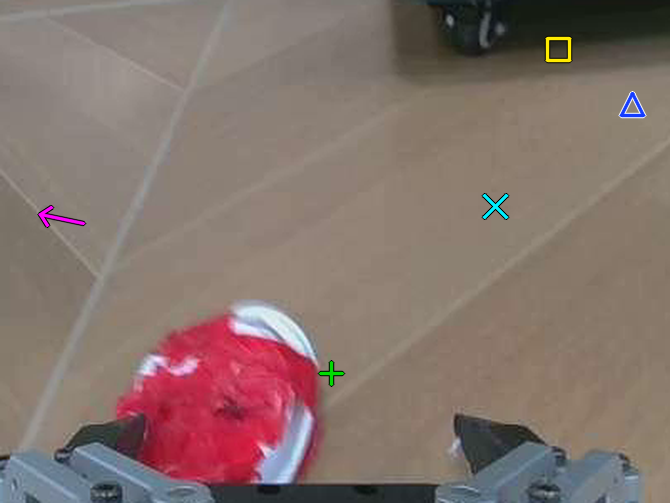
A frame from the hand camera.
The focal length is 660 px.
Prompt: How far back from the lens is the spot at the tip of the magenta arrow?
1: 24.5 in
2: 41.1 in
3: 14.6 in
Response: 3

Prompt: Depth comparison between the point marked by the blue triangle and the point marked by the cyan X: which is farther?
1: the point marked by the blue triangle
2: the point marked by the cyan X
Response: 1

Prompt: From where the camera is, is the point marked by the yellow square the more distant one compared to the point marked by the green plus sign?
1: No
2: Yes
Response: 2

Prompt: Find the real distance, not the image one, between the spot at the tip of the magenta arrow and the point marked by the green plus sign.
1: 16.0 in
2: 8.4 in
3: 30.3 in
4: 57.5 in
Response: 2

